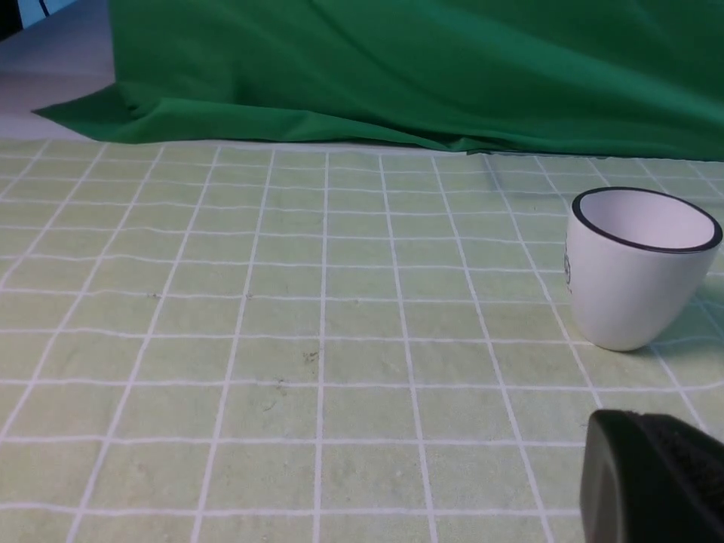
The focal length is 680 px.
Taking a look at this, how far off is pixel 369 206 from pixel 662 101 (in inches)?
11.92

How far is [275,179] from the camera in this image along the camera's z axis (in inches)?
22.00

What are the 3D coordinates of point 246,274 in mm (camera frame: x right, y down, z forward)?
(-73, 2, 433)

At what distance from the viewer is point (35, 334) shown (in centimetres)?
37.2

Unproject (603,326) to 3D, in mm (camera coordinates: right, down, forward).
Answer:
(134, 30, 373)

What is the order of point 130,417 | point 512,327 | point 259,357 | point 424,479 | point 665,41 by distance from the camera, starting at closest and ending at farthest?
1. point 424,479
2. point 130,417
3. point 259,357
4. point 512,327
5. point 665,41

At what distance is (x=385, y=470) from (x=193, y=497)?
82mm

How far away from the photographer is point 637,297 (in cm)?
35.0

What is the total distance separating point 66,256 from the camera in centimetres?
44.1

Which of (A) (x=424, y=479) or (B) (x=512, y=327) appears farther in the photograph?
(B) (x=512, y=327)

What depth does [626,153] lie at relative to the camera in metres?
0.634

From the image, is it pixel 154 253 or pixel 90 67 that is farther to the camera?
pixel 90 67

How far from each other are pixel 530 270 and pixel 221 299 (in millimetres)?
204

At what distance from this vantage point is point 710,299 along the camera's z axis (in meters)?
0.435

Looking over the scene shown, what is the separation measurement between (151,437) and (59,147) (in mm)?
365

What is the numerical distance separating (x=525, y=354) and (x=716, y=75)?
0.400m

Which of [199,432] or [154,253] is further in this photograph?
[154,253]

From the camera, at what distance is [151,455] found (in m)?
0.304

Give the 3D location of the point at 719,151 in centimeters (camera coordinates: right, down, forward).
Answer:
(33.6, -11.3, 63.5)

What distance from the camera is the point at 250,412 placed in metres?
0.329

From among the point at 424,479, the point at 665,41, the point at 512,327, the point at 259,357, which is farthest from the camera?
the point at 665,41

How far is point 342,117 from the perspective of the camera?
0.629 meters

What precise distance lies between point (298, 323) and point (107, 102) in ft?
1.216
